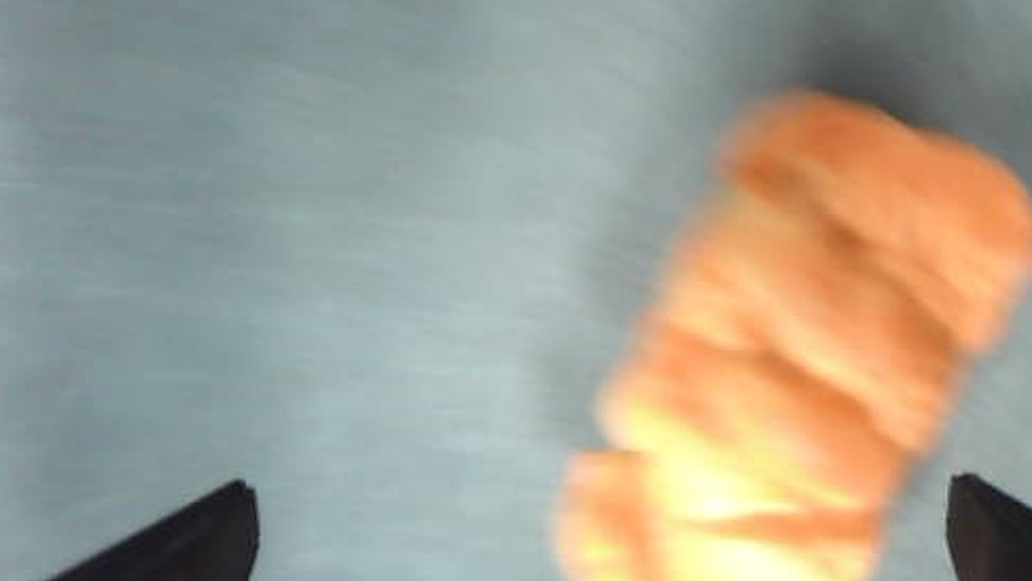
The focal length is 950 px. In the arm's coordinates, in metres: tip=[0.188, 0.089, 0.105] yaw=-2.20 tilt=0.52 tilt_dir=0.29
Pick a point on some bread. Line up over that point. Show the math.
Bread: pixel (787, 378)
Spot straight below the gripper: (721, 433)
Gap right in the image: about 0.010 m
Gap up in the image: about 0.010 m
Image right, in the arm's axes = (cos(yaw), sin(yaw)) = (cos(-2.20), sin(-2.20)) = (-0.589, -0.808)
Image up, in the arm's axes = (-sin(yaw), cos(yaw)) = (0.808, -0.589)
Move = gap right * image right + gap up * image up = 0.010 * (-0.589, -0.808) + 0.010 * (0.808, -0.589) = (0.002, -0.014) m
Target = tip + move = (0.188, 0.089) + (0.002, -0.014) = (0.190, 0.075) m
Length of the move = sqrt(0.002^2 + (-0.014)^2) = 0.014 m
Lined up before moving (within 0.02 m)? 0.014 < 0.02, so yes
